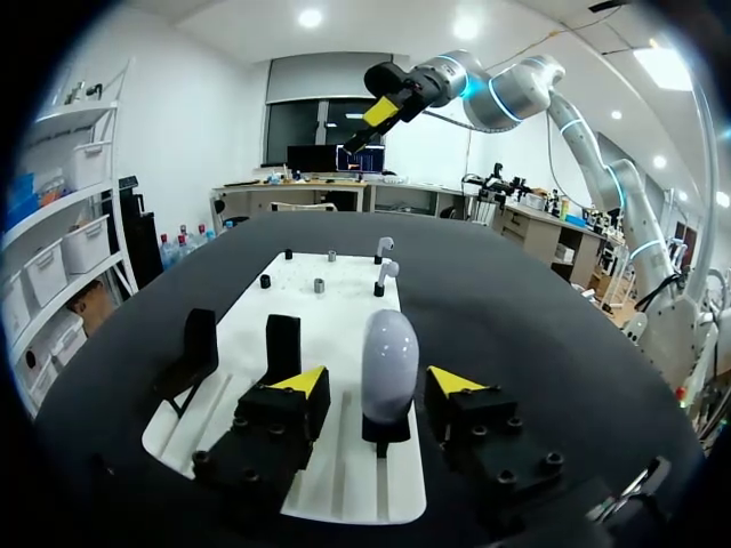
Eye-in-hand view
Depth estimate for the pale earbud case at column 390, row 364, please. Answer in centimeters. 9.0 cm.
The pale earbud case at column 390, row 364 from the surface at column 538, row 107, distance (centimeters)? 45.2 cm.
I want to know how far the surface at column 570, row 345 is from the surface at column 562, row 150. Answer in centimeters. 369.3 cm.
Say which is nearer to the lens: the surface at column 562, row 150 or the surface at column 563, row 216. The surface at column 563, row 216.
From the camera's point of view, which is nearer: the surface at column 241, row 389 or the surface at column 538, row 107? The surface at column 241, row 389.
